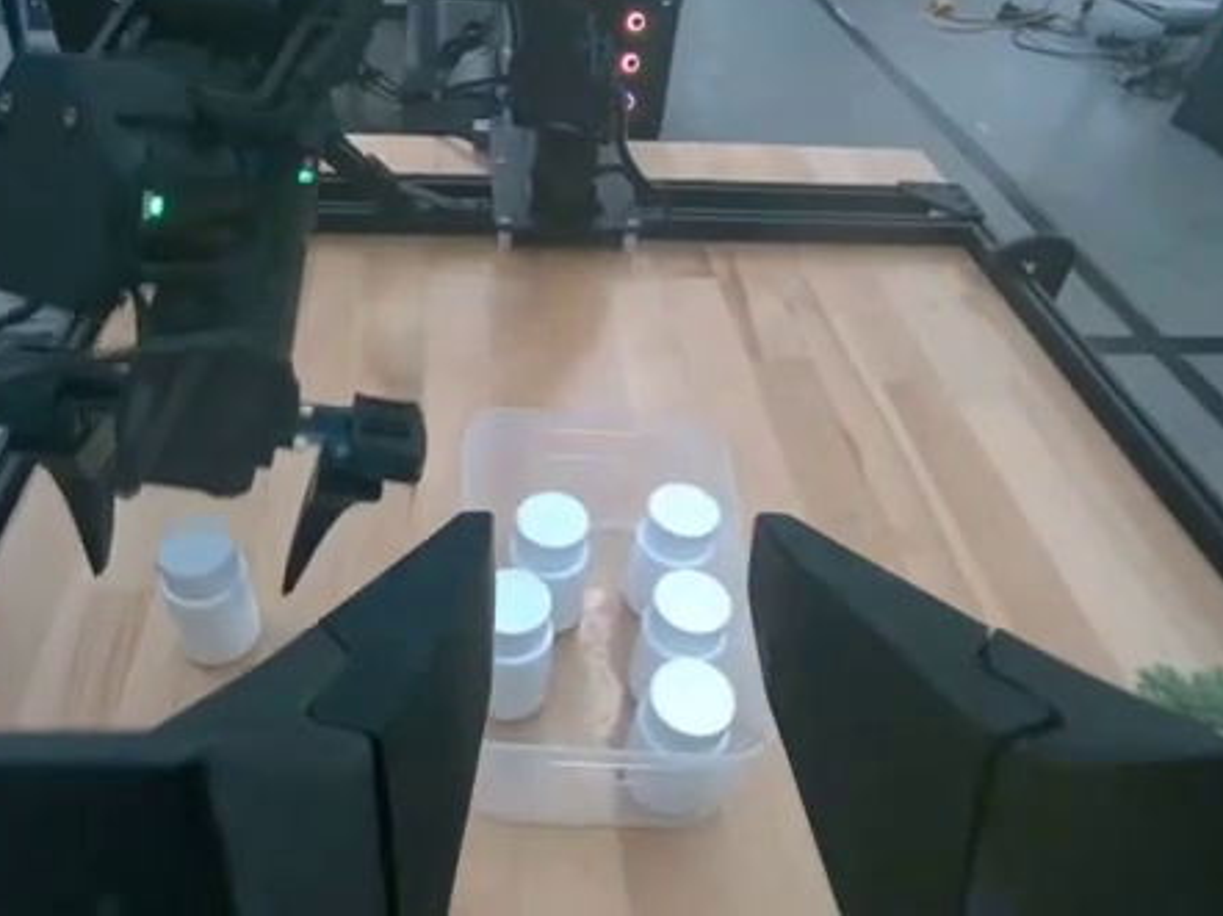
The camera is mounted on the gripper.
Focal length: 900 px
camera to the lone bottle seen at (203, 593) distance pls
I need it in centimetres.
That's 41.6 centimetres.
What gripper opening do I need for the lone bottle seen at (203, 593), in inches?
Somewhere near 1.6 inches.
